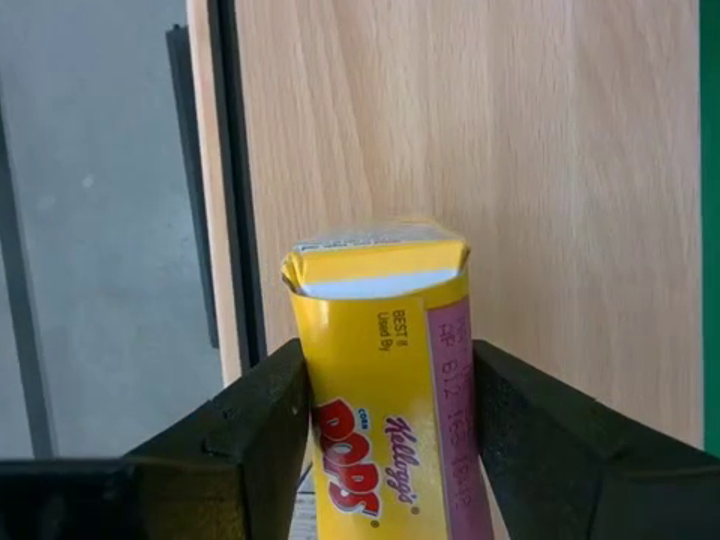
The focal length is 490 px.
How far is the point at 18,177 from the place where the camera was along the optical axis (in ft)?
4.14

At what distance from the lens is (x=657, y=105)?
7.76 inches

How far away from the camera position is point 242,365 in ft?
0.85

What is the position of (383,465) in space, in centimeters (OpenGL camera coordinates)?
(0.4, -3.6, -8.9)

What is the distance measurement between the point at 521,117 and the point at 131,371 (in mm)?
1300

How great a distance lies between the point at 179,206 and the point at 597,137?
112.6 cm

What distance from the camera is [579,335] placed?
21.3 cm

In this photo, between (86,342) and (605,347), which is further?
(86,342)

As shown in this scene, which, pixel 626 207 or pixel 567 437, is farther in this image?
pixel 626 207

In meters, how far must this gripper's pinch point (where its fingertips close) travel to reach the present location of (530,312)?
0.13

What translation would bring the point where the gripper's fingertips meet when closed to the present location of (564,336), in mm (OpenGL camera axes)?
(83, -9, -105)

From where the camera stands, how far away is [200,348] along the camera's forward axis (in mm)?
1217

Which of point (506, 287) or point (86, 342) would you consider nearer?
point (506, 287)

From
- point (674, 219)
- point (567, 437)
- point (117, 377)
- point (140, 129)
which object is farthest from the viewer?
point (117, 377)

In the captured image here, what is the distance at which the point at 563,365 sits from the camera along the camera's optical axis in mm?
216

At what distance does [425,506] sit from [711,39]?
0.25 m

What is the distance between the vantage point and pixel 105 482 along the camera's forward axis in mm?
34

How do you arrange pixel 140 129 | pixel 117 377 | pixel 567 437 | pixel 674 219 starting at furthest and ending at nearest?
pixel 117 377
pixel 140 129
pixel 674 219
pixel 567 437

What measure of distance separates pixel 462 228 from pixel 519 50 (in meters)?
0.08

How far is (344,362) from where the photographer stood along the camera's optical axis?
87 millimetres

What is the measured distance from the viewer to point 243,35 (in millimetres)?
227

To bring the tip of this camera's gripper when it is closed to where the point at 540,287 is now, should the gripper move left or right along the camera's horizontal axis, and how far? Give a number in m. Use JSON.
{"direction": "right", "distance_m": 0.072}

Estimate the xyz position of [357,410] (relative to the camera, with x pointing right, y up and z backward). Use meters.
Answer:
(-0.001, -0.025, -0.088)

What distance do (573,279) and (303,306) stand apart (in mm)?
159

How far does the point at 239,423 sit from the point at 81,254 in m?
1.39

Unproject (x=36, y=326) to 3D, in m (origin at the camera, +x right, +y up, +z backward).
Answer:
(-0.899, -0.156, -1.309)

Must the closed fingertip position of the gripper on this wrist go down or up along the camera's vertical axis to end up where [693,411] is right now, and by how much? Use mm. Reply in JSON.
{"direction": "down", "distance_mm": 40}
